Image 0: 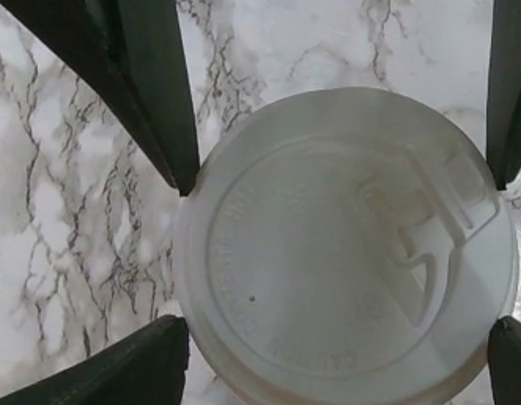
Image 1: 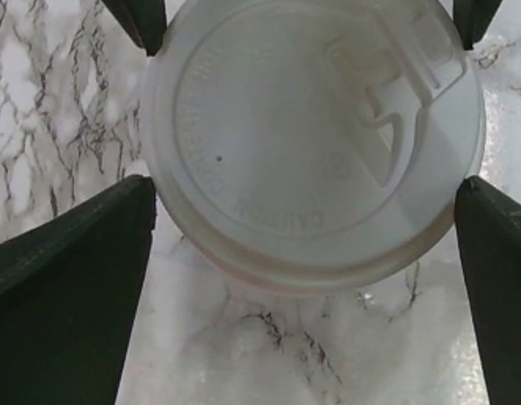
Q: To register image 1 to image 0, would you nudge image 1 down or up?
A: down
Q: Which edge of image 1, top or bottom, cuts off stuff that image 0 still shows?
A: top
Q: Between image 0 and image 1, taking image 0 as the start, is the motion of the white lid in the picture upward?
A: yes
